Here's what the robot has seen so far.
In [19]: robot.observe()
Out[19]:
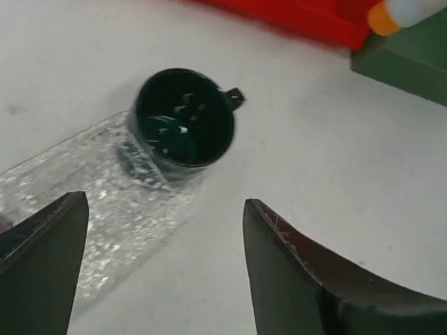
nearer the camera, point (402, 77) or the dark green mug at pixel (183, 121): the dark green mug at pixel (183, 121)
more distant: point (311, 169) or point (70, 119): point (311, 169)
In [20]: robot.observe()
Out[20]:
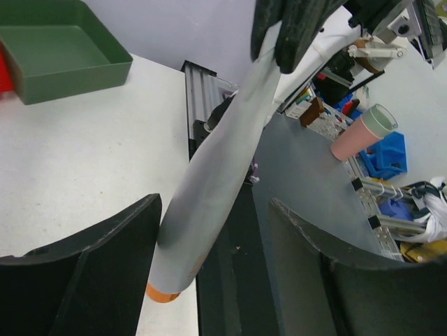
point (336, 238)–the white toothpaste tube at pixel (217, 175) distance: 4.7 centimetres
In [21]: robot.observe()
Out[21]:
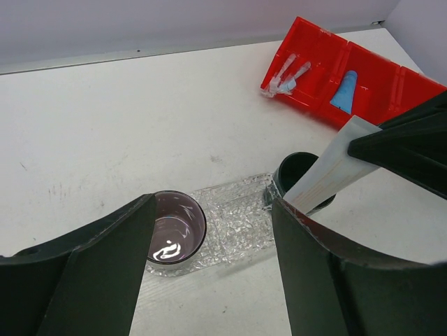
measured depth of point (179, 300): 37.0 centimetres
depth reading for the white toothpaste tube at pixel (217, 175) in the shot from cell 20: 10.4 centimetres
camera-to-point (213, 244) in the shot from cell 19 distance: 43.5 centimetres
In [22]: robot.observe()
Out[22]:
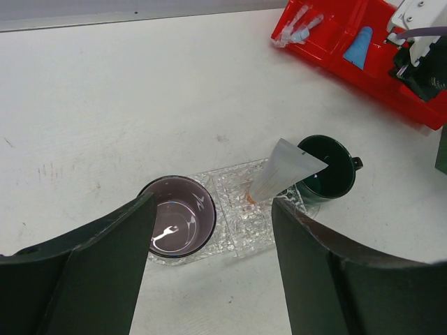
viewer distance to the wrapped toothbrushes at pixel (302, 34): 50.2 centimetres
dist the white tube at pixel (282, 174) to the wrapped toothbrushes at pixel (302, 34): 34.4 centimetres
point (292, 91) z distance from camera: 50.3 centimetres
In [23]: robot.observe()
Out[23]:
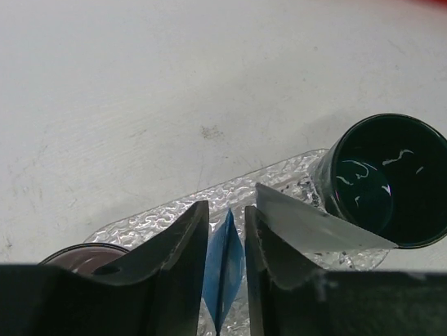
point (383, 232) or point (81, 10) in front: point (383, 232)
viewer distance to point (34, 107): 30.4 centimetres
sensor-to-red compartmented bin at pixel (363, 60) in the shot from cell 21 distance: 57.5 centimetres
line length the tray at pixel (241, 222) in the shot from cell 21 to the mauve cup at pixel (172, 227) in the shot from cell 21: 10.8 centimetres
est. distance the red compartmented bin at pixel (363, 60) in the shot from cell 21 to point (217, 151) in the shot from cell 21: 37.9 centimetres
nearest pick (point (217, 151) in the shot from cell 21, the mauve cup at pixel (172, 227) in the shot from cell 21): the mauve cup at pixel (172, 227) in the shot from cell 21
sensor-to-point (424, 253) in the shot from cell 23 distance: 27.2 centimetres
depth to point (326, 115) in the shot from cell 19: 55.2 centimetres
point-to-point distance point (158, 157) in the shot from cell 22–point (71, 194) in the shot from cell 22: 12.6 centimetres
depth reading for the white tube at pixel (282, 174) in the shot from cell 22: 28.7 centimetres
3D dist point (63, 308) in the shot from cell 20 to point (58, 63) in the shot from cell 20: 55.9 centimetres
